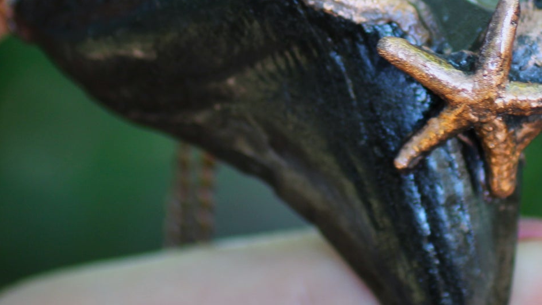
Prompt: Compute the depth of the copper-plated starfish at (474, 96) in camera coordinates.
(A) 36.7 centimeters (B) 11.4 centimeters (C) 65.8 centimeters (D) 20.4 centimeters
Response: (B) 11.4 centimeters

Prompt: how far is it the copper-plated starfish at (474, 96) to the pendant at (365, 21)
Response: 1.2 centimeters

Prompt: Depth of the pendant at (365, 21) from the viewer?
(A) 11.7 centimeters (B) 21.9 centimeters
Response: (A) 11.7 centimeters

